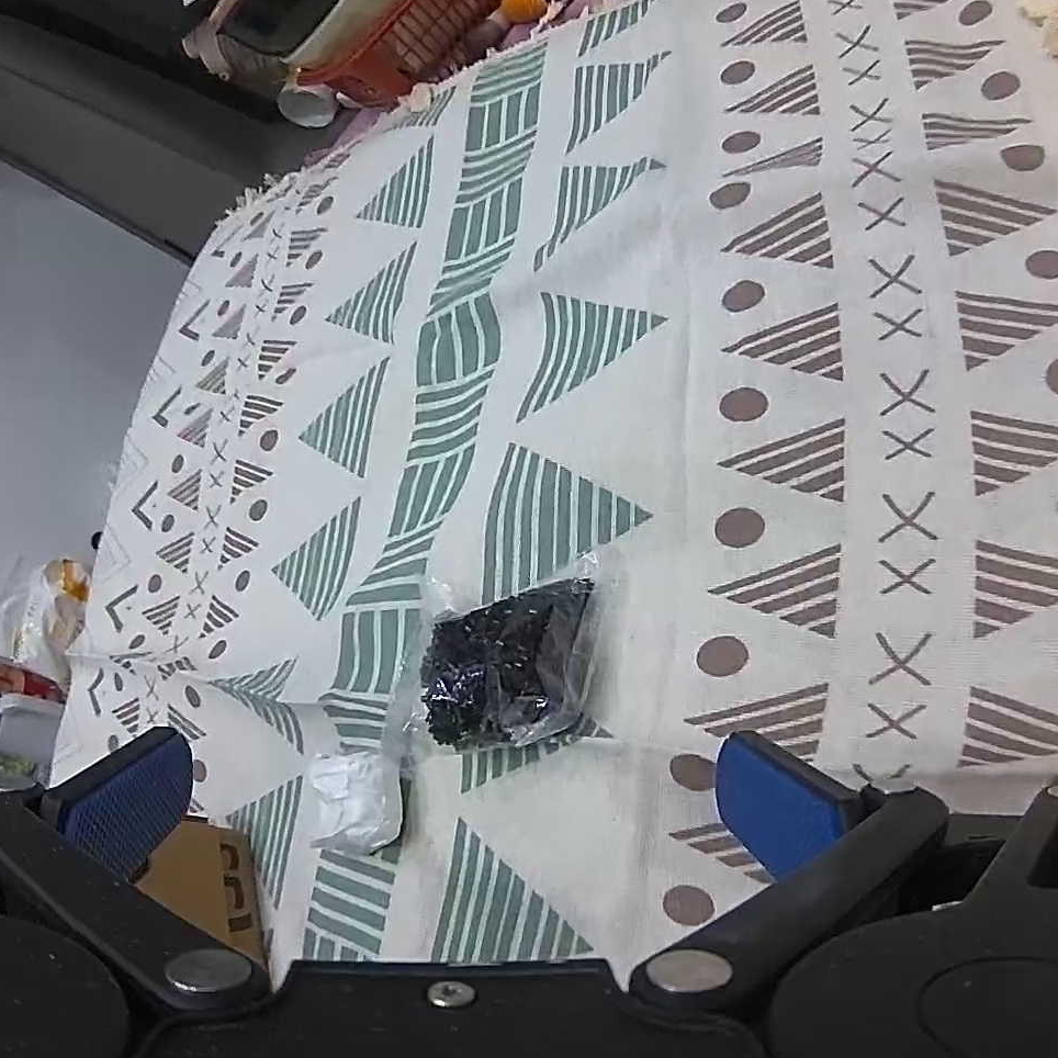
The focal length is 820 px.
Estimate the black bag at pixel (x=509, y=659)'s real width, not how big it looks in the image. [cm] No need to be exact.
Around 6 cm, I'd say.
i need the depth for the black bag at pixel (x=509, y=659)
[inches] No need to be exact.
Looks like 11 in.
